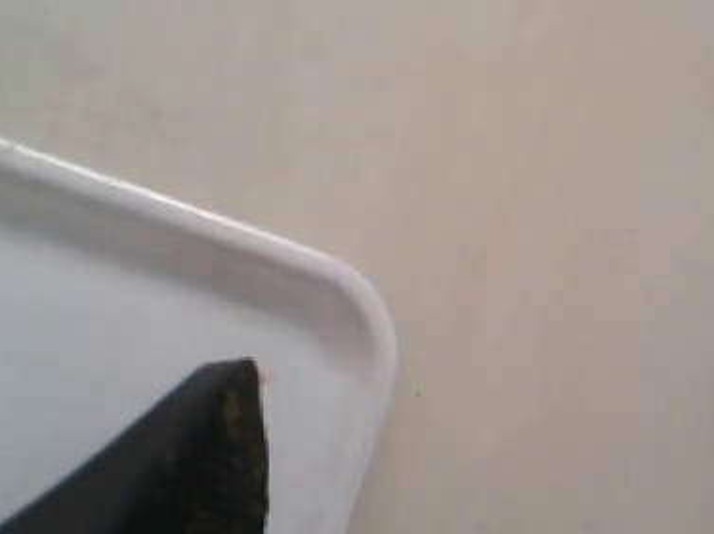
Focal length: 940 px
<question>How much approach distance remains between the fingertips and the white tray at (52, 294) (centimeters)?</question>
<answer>11.4 cm</answer>
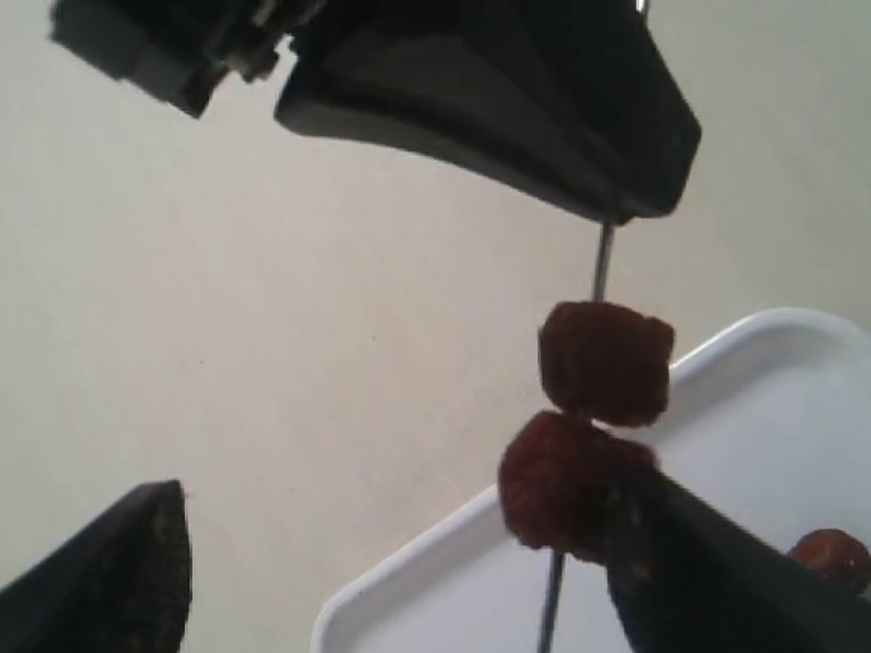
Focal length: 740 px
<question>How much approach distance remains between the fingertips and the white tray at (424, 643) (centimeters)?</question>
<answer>15.1 cm</answer>
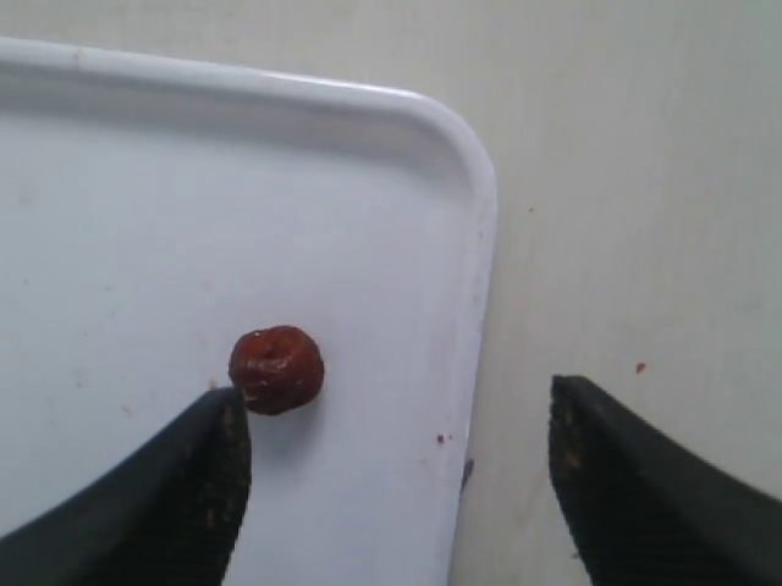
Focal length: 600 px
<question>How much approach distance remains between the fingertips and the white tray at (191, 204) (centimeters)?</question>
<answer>6.6 cm</answer>
